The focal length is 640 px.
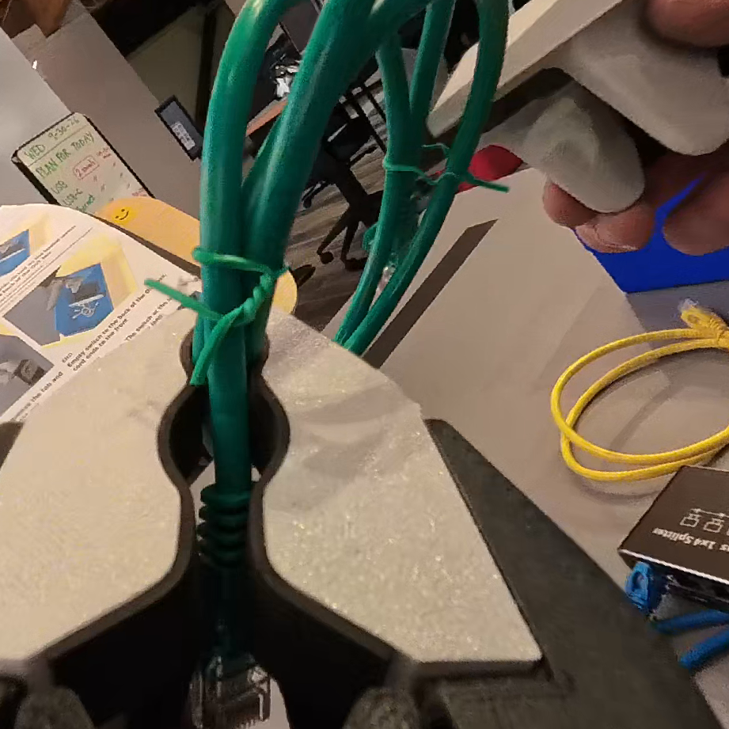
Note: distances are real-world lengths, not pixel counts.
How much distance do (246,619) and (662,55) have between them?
0.577 ft

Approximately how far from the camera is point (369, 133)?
3122 mm

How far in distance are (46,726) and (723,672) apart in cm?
34.5

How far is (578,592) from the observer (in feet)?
0.250

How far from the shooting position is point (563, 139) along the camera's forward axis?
0.216 metres

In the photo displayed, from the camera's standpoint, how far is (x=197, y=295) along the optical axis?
552 mm

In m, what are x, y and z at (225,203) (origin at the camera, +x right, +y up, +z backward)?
(-0.021, 0.023, -0.090)

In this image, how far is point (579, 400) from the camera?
50.1 centimetres

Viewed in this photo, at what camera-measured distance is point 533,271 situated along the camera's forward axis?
69.9 cm

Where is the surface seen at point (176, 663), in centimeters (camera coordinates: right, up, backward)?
(-2.3, -3.6, -7.3)

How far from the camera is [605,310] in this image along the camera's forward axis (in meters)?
0.584

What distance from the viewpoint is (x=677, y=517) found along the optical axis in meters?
0.360

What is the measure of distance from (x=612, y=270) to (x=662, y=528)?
0.869 ft

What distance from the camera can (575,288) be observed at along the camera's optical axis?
2.082ft

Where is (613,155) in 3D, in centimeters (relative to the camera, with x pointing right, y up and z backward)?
(7.3, 6.5, -22.0)

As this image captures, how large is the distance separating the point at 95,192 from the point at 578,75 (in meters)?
1.597
